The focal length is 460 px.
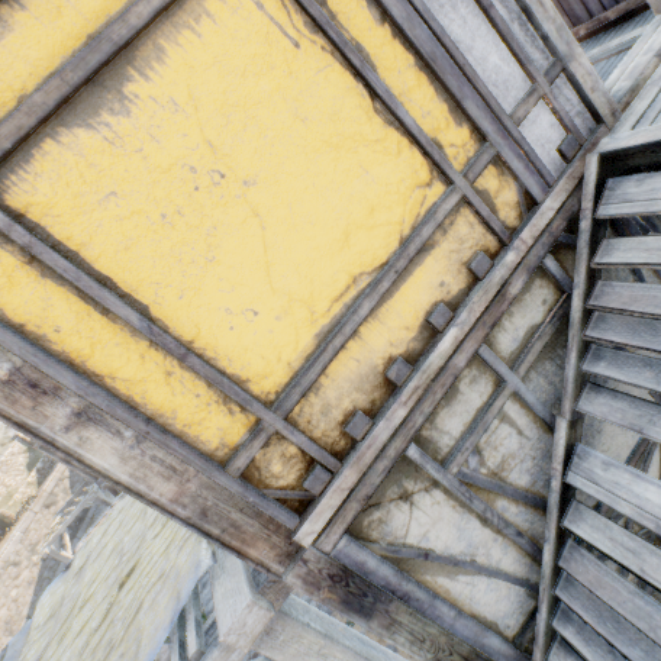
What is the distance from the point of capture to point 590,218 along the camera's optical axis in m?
2.92

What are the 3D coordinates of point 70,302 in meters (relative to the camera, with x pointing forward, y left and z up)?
(2.21, 1.19, 0.14)

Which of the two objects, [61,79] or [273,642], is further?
[273,642]

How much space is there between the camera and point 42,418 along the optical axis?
226 centimetres

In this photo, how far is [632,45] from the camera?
12.2 ft

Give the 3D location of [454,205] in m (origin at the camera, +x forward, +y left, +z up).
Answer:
(2.75, -0.77, 0.78)

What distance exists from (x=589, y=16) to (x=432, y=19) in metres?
3.23

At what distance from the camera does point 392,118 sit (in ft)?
8.40

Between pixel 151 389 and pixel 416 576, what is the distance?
2.05 meters

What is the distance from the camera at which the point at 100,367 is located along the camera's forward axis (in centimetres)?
230

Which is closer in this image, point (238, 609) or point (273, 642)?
point (238, 609)

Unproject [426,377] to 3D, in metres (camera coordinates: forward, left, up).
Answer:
(2.85, -0.60, -0.28)

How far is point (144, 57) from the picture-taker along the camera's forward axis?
211 cm

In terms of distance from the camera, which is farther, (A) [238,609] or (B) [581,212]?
(B) [581,212]

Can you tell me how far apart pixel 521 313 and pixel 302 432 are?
5.36ft

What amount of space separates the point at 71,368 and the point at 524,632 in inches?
138

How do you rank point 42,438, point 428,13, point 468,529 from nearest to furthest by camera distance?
point 42,438 < point 428,13 < point 468,529

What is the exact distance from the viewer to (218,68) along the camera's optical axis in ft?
7.30

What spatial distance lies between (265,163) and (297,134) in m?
0.24

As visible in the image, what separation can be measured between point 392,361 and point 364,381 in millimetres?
210

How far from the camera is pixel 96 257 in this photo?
221cm

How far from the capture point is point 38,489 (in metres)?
32.9

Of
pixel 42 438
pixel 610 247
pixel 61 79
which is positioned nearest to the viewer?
pixel 61 79
